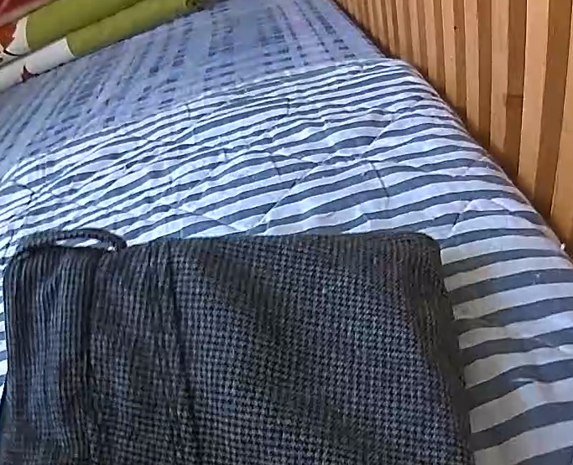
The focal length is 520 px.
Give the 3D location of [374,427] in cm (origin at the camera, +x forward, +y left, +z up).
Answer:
(18.3, -3.3, -7.3)

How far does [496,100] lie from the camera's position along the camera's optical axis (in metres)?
0.38

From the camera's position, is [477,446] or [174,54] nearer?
[477,446]

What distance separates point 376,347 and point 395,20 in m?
0.52

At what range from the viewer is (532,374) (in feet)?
0.72

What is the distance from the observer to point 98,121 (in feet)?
2.17

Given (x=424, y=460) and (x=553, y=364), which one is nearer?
(x=424, y=460)

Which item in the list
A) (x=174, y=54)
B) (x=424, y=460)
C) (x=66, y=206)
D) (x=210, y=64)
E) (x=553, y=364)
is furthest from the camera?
(x=174, y=54)

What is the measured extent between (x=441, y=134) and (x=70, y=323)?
313 millimetres

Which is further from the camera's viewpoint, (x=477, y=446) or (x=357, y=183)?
(x=357, y=183)

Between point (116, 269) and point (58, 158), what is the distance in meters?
0.39

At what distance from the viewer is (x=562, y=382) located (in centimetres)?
21.3

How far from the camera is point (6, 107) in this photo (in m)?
0.98

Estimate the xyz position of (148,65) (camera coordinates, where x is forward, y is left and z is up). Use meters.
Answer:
(0.830, 0.235, 0.290)

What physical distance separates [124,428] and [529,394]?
0.18 meters

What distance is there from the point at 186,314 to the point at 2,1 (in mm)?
1204

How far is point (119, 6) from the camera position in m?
1.07

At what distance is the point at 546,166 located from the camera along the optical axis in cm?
32.9

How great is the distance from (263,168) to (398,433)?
0.925ft

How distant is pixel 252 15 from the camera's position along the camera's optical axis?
0.96 metres

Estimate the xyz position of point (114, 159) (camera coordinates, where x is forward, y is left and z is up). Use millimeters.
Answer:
(523, 180, 83)

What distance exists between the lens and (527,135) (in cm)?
34.1

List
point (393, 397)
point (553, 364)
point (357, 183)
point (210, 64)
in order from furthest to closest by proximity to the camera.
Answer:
point (210, 64) > point (357, 183) > point (553, 364) > point (393, 397)
